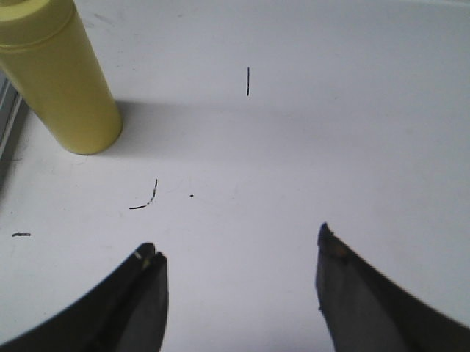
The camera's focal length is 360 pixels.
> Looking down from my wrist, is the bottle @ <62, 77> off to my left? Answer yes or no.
Yes.
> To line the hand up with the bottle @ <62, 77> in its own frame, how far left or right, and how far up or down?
12.2 centimeters to the left, then 4.1 centimeters up.
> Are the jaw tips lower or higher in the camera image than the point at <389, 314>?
Higher.
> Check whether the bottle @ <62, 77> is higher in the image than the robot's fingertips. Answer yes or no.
Yes.
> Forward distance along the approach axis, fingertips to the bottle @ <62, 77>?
15.8 centimeters.
